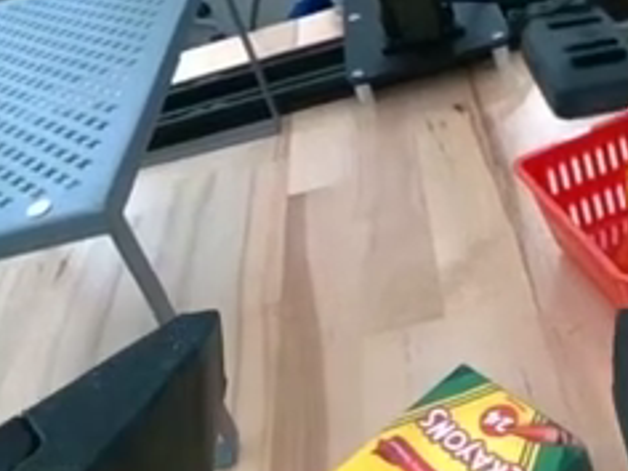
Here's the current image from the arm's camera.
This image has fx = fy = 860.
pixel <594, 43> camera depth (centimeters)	33
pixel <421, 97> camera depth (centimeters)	64
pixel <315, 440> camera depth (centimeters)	41
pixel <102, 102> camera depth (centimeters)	42
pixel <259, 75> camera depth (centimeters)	65
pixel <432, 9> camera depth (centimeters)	63
